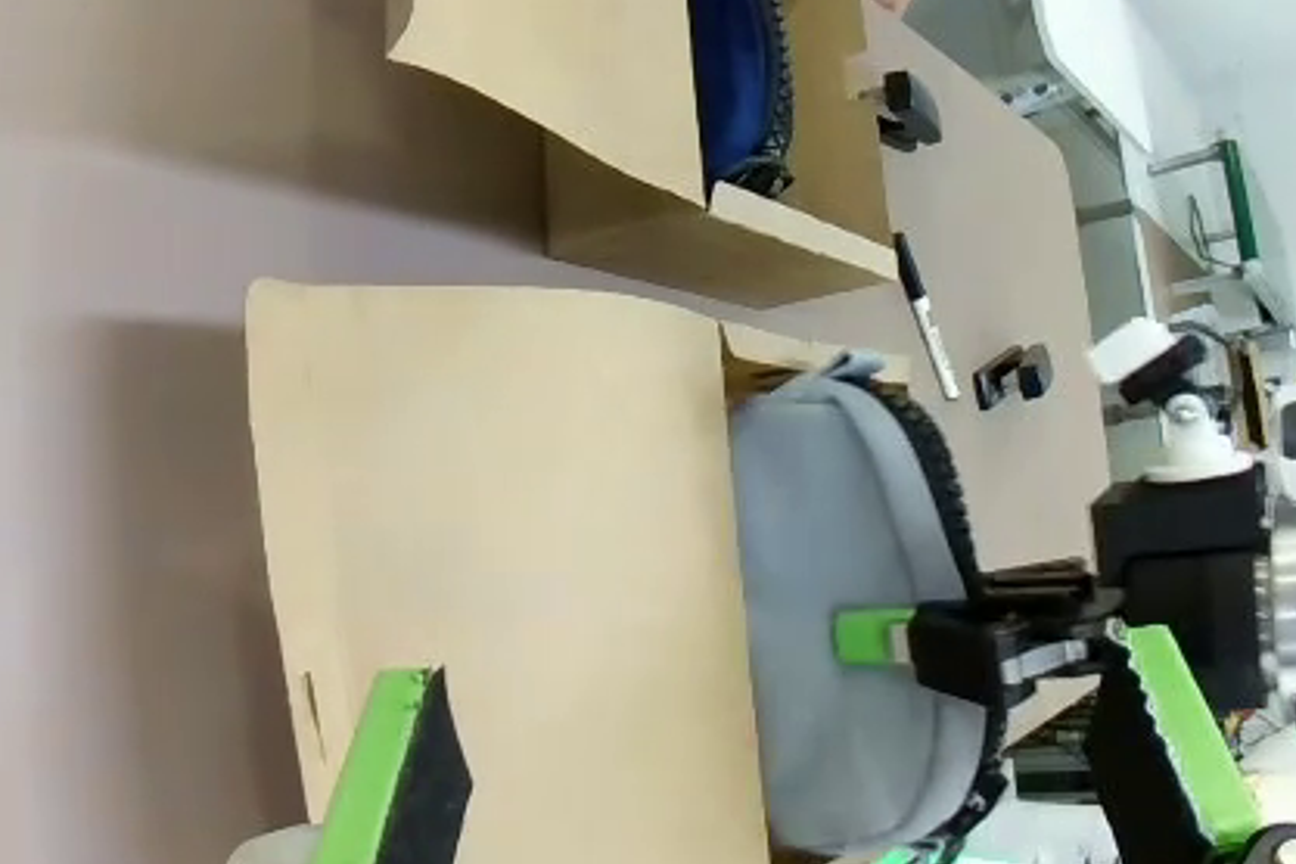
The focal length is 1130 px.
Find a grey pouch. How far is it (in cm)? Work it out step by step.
Pixel: (840, 514)
Opposite edges: (838, 366), (885, 845)
Size in pixels = √((885 - 838)² + (845 - 366)²) = 481 px
Real size ≈ 20.1 cm
Depth = focal length × real size / size in pixels = 1130 × 20.1 / 481 = 47.2 cm
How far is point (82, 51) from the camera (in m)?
0.32
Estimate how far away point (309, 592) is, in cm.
28.6
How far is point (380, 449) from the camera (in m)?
0.31
